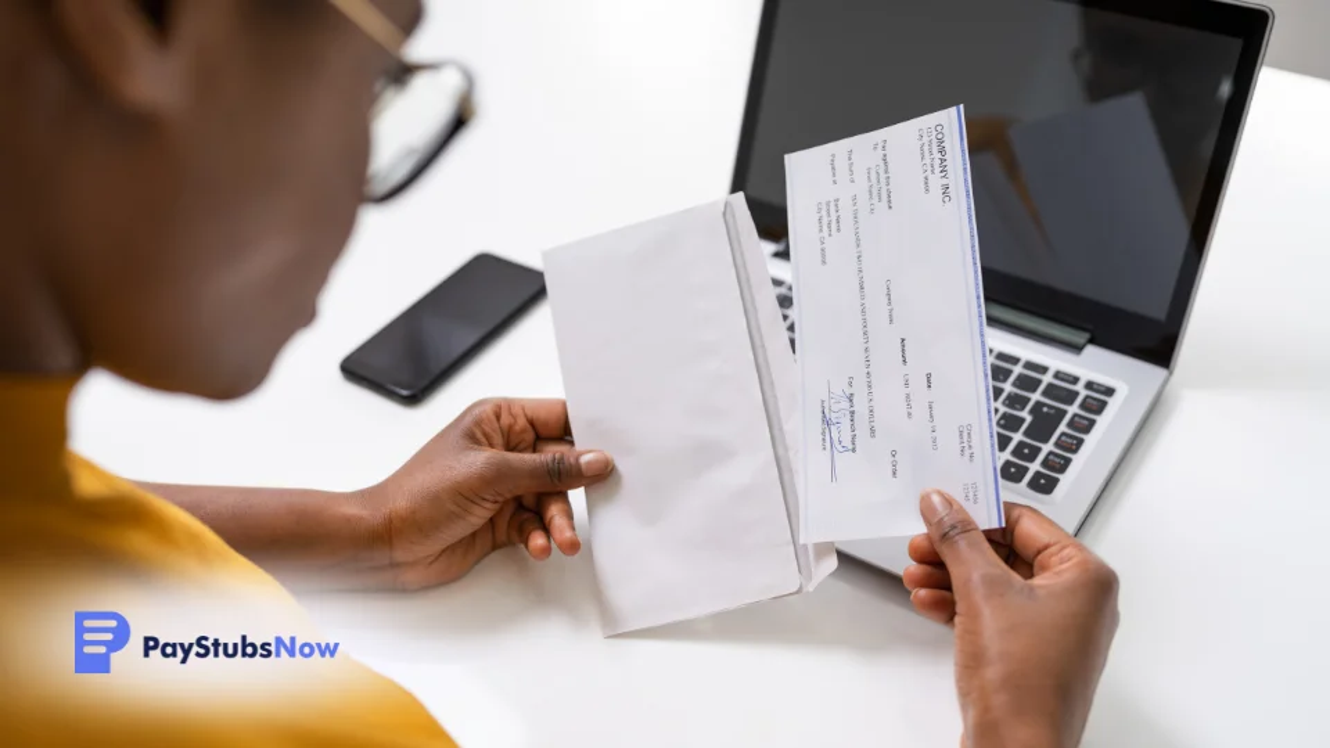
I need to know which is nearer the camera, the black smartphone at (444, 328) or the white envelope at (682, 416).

The white envelope.

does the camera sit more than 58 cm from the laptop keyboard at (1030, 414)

Yes.

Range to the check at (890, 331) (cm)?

84.8 cm.

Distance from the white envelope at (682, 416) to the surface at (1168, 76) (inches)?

13.0 in.

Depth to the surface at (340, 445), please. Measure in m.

1.033 m.

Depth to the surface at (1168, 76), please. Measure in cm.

97.4 cm.

